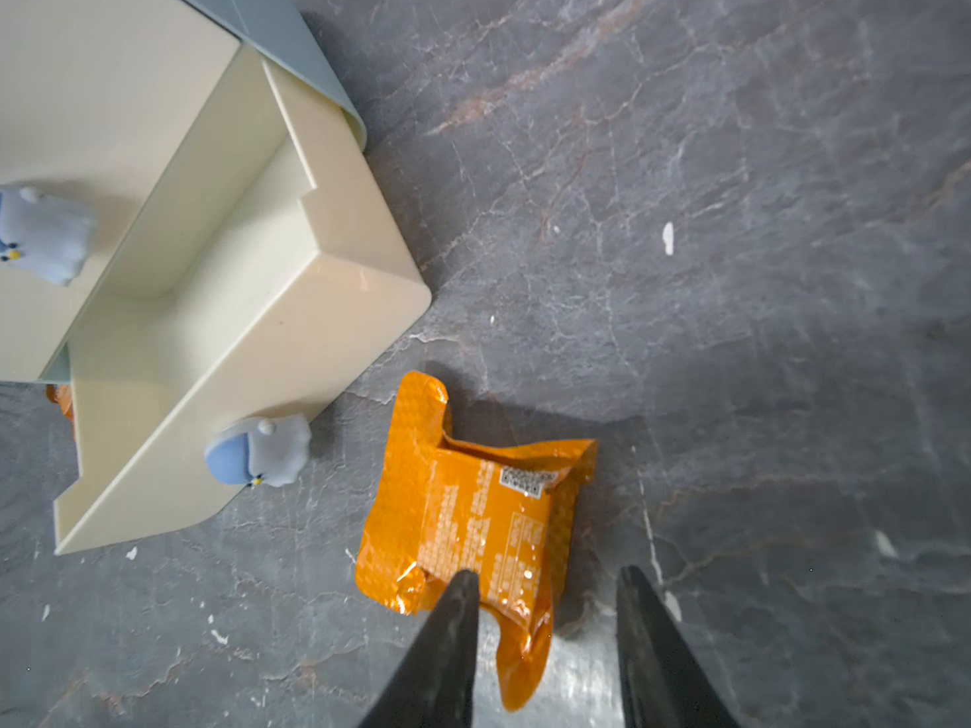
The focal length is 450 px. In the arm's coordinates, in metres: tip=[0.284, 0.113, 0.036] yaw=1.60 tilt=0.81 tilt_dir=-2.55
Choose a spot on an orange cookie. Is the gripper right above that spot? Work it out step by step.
Orange cookie: pixel (469, 504)
Spot straight below the gripper: (604, 549)
Error right in the image ≈ -0.034 m
Error up in the image ≈ 0.010 m
Image right, in the arm's axes = (cos(yaw), sin(yaw)) = (cos(1.60), sin(1.60)) = (-0.029, 1.000)
Image up, in the arm's axes = (-sin(yaw), cos(yaw)) = (-1.000, -0.029)
Move = error right * image right + error up * image up = -0.034 * (-0.029, 1.000) + 0.010 * (-1.000, -0.029) = (-0.009, -0.034) m
Goal = tip + move = (0.284, 0.113) + (-0.009, -0.034) = (0.275, 0.079) m
Distance to move = sqrt((-0.009)^2 + (-0.034)^2) = 0.035 m
Lined up (within 0.02 m)? 0.035 >= 0.02, so no
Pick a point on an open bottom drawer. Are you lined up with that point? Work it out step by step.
Open bottom drawer: pixel (366, 257)
Spot straight below the gripper: (604, 549)
Error right in the image ≈ -0.064 m
Error up in the image ≈ 0.078 m
Image right, in the arm's axes = (cos(yaw), sin(yaw)) = (cos(1.60), sin(1.60)) = (-0.029, 1.000)
Image up, in the arm's axes = (-sin(yaw), cos(yaw)) = (-1.000, -0.029)
Move = error right * image right + error up * image up = -0.064 * (-0.029, 1.000) + 0.078 * (-1.000, -0.029) = (-0.076, -0.066) m
Goal = tip + move = (0.284, 0.113) + (-0.076, -0.066) = (0.208, 0.047) m
Distance to move = sqrt((-0.076)^2 + (-0.066)^2) = 0.101 m
Lined up (within 0.02 m)? 0.101 >= 0.02, so no
